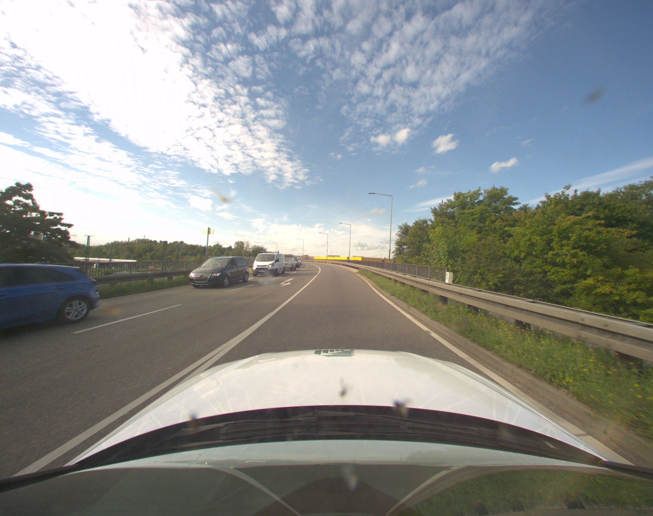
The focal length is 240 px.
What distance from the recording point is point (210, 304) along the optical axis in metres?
8.06

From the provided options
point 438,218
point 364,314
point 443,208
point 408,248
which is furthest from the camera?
point 408,248

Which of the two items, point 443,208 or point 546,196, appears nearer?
point 546,196

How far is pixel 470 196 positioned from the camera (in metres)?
25.5

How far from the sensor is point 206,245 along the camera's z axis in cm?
1702

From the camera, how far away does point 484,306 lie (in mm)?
4431

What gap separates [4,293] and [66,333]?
1.22 m

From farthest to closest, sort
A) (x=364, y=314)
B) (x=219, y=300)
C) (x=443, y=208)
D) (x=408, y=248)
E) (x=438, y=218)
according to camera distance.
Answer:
(x=408, y=248) → (x=443, y=208) → (x=438, y=218) → (x=219, y=300) → (x=364, y=314)

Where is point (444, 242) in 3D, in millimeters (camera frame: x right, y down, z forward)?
(6051, -755, 13075)

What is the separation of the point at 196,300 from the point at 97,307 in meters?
2.73

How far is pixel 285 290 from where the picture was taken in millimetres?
11628

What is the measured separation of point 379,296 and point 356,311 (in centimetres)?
293

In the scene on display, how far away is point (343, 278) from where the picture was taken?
701 inches

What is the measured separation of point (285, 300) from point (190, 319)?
3188mm

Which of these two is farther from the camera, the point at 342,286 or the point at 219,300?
the point at 342,286

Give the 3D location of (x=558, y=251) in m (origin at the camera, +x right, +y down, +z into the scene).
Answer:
(10.38, -0.23, 11.14)

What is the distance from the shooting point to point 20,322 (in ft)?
15.9

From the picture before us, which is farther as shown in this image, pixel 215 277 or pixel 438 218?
pixel 438 218

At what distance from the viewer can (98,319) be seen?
20.2ft

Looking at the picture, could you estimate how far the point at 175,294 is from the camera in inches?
406

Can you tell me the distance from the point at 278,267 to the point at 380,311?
15097mm

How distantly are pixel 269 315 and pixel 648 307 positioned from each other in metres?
16.3

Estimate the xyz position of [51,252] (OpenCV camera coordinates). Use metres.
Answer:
(-14.43, -0.19, 12.61)
